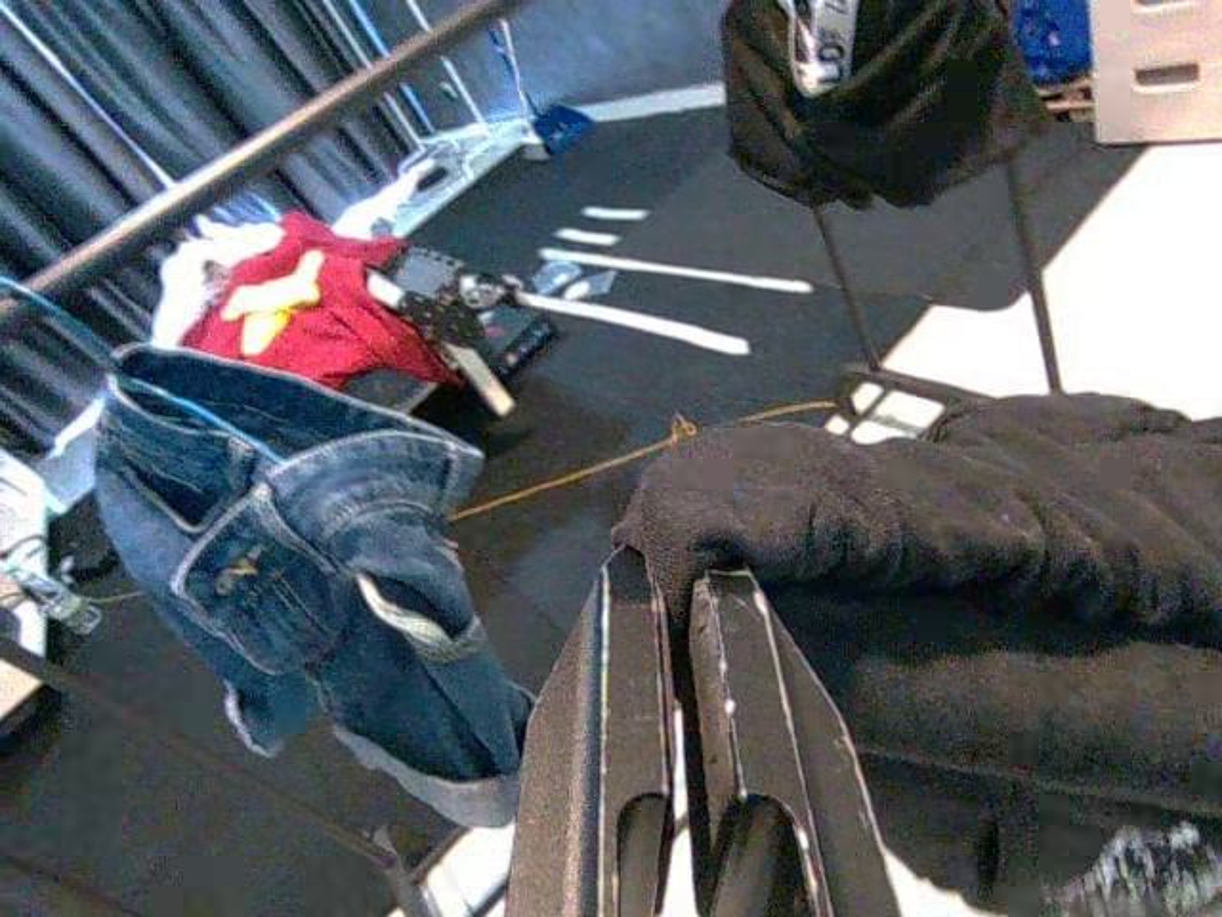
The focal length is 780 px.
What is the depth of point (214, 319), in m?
1.486
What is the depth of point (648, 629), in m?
0.083
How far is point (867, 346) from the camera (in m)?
1.119
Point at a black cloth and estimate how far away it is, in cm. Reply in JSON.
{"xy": [940, 104], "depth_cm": 61.6}
